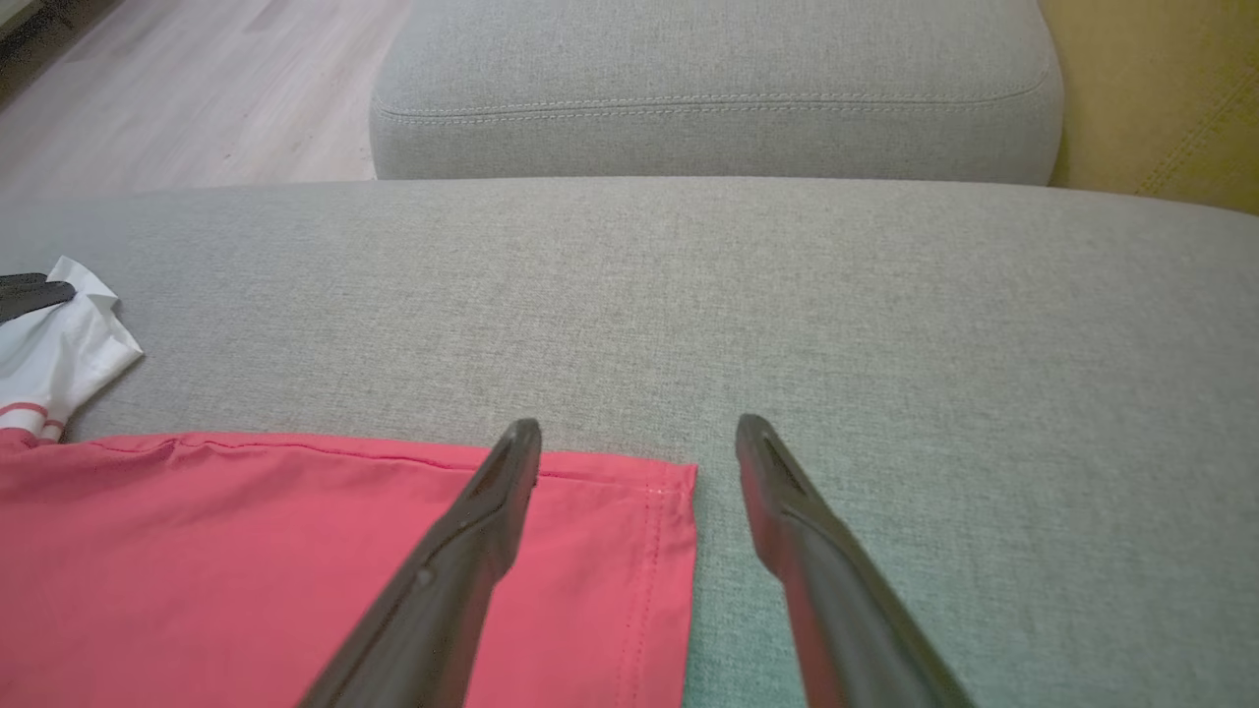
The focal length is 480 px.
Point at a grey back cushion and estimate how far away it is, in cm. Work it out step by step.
Pixel: (709, 88)
Opposite edges: (373, 92), (1063, 92)
Apparent span = 1063 - 373 = 690 px
Real span ~ 51.9 cm
Depth = focal length * real span / apparent span = 480 * 51.9 / 690 = 36.1 cm
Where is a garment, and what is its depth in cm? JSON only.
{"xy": [294, 560], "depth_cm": 16.1}
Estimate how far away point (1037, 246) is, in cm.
20.8
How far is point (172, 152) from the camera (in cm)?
102.0
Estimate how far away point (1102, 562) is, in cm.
14.0
